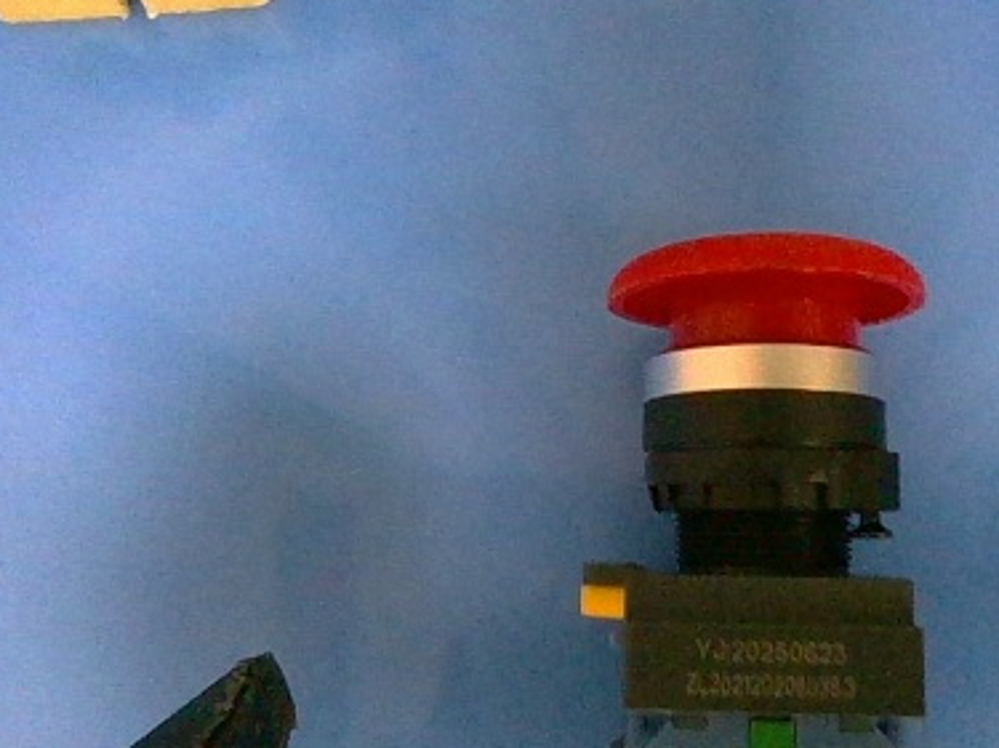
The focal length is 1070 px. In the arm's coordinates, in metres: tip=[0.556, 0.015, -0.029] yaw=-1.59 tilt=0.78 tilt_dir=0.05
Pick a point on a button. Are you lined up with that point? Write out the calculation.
Button: at (771, 592)
Spot straight below the gripper: (694, 673)
Offset right in the image ≈ 0.008 m
Offset up in the image ≈ 0.008 m
Image right, in the arm's axes = (cos(yaw), sin(yaw)) = (cos(-1.59), sin(-1.59)) = (-0.019, -1.000)
Image up, in the arm's axes = (-sin(yaw), cos(yaw)) = (1.000, -0.019)
Move = offset right × image right + offset up × image up = 0.008 × (-0.019, -1.000) + 0.008 × (1.000, -0.019) = (0.008, -0.008) m
Goal = tip + move = (0.556, 0.015) + (0.008, -0.008) = (0.564, 0.007) m
Length of the move = √(0.008² + (-0.008)²) = 0.011 m
Lined up (within 0.02 m)? 0.011 < 0.02, so yes
